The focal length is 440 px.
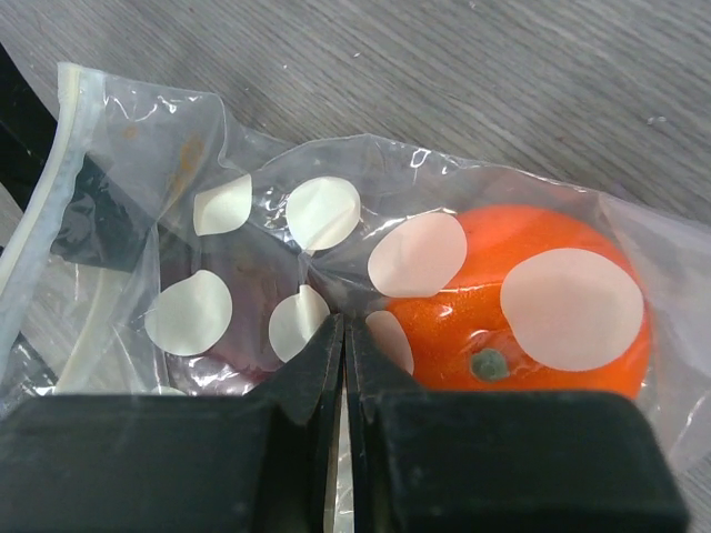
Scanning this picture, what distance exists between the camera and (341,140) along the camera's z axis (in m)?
0.178

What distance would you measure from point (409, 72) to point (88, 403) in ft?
0.534

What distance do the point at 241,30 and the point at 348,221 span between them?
0.117 metres

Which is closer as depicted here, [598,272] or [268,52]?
[598,272]

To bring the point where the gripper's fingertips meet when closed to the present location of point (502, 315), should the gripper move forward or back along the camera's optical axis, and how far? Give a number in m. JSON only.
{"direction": "back", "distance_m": 0.040}

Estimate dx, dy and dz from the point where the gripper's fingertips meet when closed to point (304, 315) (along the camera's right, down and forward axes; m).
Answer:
(-0.011, -0.004, -0.017)

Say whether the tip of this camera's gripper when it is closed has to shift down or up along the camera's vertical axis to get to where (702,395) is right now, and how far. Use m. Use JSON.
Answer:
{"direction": "down", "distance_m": 0.022}

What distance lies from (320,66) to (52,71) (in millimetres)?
167

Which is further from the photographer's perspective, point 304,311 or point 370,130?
point 370,130

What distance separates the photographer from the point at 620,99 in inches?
5.54

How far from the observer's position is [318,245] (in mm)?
135

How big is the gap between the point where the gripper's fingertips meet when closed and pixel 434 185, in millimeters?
59

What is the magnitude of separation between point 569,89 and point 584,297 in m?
0.080

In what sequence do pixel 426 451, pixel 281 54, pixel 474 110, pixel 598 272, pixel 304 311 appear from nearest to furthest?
pixel 426 451, pixel 598 272, pixel 304 311, pixel 474 110, pixel 281 54

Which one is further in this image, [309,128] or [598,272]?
[309,128]

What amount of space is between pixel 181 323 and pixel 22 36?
0.730 ft

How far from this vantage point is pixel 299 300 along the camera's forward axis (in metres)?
0.134

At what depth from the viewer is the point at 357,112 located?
0.578 ft

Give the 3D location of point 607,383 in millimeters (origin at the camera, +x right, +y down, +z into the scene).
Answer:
(61, 27, 103)

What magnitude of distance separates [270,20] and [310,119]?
45 mm

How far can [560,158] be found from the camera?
151 millimetres

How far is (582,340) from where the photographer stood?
4.08 inches

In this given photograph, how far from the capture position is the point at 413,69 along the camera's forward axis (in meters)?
0.164

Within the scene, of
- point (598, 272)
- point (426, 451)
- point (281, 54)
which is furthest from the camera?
point (281, 54)

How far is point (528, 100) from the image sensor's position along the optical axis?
0.496 feet

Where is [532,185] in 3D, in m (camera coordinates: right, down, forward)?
(0.064, -0.030, 0.152)

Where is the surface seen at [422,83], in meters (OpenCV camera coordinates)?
(0.028, -0.071, 0.164)
